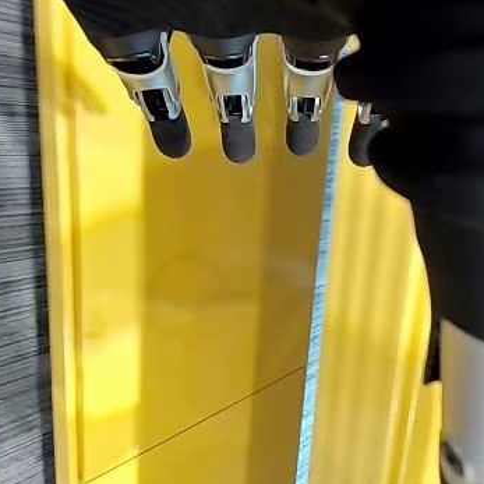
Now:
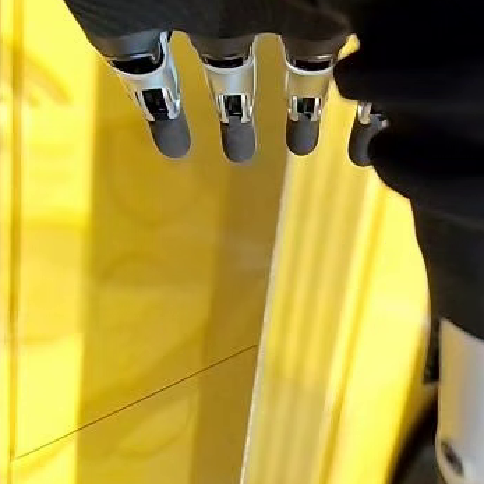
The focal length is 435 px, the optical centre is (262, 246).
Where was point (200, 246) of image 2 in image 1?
[244, 270]
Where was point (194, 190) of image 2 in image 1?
[236, 218]
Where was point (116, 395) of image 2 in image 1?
[171, 418]
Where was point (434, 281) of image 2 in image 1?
on the gripper
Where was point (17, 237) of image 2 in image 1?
[76, 279]
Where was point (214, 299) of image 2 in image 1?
[260, 320]
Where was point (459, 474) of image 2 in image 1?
on the gripper
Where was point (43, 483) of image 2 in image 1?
out of view
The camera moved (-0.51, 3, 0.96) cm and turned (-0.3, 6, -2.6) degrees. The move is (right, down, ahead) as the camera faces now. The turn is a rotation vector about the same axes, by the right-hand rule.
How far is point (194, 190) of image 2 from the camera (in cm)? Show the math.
Same point in image 1: (236, 218)
Lens distortion: small
Without the rotation = (236, 218) rotated by (0.3, -6, 2.6) degrees = (191, 213)
Parallax in y = 213 - 190 = 23 px
Pixels from centre = 213 - 246 = -33 px
Depth = (focal length * move down - pixels from centre * move ahead) / parallax = (435 * 3 - (-33) * 0.96) / 23 = (1305 - (-31.68)) / 23 = 1336.68 / 23 = 58.1 cm
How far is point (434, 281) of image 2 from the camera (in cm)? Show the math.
Same point in image 1: it moves with the camera, so can't triangulate
Depth ~ 7.0 cm
